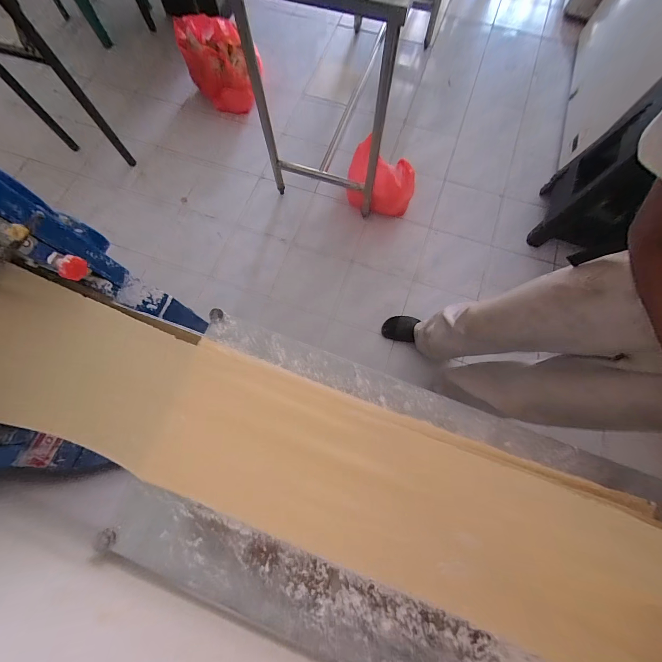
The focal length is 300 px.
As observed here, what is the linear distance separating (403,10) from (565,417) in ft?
3.319

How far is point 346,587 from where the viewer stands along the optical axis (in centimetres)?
41.5

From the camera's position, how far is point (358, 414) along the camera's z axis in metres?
0.474

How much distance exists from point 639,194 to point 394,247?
3.071 feet

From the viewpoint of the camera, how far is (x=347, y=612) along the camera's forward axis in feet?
1.331

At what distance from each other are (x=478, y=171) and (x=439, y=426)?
5.413 ft

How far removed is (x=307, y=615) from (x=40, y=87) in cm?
211.0

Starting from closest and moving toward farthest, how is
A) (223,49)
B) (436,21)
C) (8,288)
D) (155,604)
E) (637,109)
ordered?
1. (155,604)
2. (8,288)
3. (637,109)
4. (223,49)
5. (436,21)

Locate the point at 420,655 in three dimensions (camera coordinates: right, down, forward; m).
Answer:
(0.118, 0.428, 0.393)

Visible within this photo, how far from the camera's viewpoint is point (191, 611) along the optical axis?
0.398 metres

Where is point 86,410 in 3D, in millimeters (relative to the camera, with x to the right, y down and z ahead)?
(-403, 130, 491)

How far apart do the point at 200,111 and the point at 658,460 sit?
2213mm

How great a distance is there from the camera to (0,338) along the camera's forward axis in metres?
0.434

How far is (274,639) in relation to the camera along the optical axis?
39.2 centimetres

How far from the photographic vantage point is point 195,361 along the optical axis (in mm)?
491

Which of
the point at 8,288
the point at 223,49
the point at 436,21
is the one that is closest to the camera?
the point at 8,288

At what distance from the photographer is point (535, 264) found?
1.318m

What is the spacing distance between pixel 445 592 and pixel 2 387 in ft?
2.246

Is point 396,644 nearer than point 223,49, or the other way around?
point 396,644

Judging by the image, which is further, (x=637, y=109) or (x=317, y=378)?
(x=637, y=109)

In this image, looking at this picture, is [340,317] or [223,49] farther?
[223,49]

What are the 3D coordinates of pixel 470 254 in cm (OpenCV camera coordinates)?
(67.0, -36.8, 143.1)

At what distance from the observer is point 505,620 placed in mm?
377
